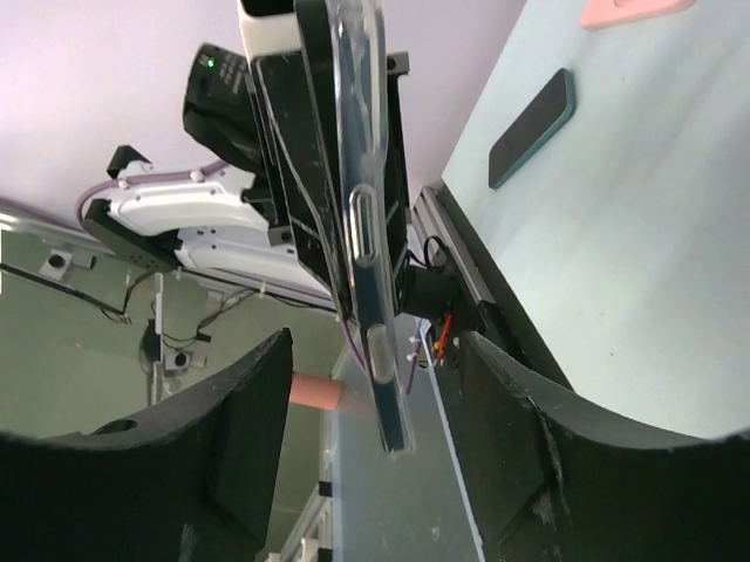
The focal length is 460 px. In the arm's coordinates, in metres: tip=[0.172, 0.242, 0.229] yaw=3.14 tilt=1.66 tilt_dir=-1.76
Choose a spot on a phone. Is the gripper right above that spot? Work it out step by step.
Phone: at (551, 110)
Going straight down, the gripper lands: right of the image
Error right in the image ≈ 0.025 m, after correcting for the viewing angle (in raw pixels, the point is left of the landing spot)
Error up in the image ≈ 0.385 m
Image right, in the arm's axes = (cos(yaw), sin(yaw)) = (cos(3.14), sin(3.14)) = (-1.000, 0.002)
Image up, in the arm's axes = (-sin(yaw), cos(yaw)) = (-0.002, -1.000)
Move = error right × image right + error up × image up = 0.025 × (-1.000, 0.002) + 0.385 × (-0.002, -1.000) = (-0.026, -0.385) m
Goal = tip + move = (0.172, 0.242) + (-0.026, -0.385) = (0.146, -0.143) m
Length of the move = √((-0.026)² + (-0.385)²) = 0.386 m
Lined up (within 0.02 m)? 0.386 ≥ 0.02, so no
